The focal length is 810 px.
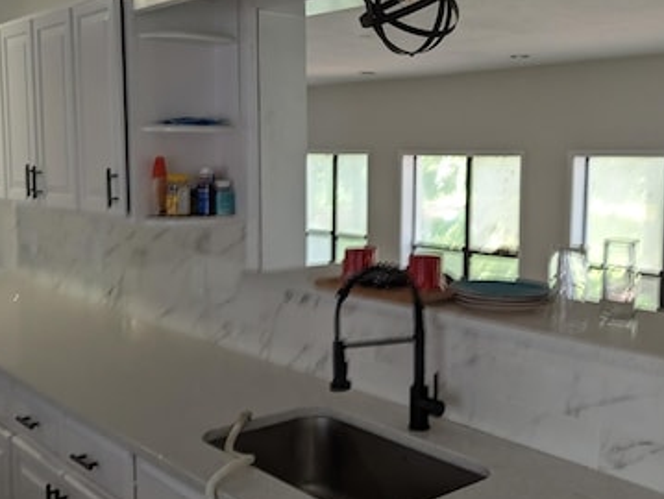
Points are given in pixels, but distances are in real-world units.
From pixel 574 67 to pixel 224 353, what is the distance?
484 cm

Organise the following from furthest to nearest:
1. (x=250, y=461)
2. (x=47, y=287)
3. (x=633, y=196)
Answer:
1. (x=633, y=196)
2. (x=47, y=287)
3. (x=250, y=461)

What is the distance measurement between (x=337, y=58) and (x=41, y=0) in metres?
2.83

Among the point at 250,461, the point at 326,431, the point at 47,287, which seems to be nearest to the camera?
the point at 250,461

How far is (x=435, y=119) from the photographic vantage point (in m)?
7.90

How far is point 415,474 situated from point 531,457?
29 cm

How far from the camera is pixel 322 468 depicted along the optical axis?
2188 millimetres

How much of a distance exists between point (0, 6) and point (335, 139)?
4996 mm

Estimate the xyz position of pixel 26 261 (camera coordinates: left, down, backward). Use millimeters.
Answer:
(1586, 60, -4457)

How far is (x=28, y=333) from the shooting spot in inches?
126

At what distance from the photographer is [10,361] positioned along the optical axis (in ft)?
9.09

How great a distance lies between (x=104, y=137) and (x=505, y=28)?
9.30 ft

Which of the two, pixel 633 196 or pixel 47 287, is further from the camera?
pixel 633 196

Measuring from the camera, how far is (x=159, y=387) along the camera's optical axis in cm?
245

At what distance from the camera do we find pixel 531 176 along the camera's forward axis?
23.1 ft

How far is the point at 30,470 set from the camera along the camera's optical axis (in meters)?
2.59

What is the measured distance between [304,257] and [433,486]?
1.15m

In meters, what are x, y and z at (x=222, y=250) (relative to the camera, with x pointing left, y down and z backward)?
(0.38, 0.00, -2.91)

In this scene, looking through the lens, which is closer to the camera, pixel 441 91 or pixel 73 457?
pixel 73 457

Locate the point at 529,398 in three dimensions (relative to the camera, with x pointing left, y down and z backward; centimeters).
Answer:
(-46, 34, -184)

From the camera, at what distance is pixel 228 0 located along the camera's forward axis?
280 cm

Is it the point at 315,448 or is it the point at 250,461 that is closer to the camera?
the point at 250,461

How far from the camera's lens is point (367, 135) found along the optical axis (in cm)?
869
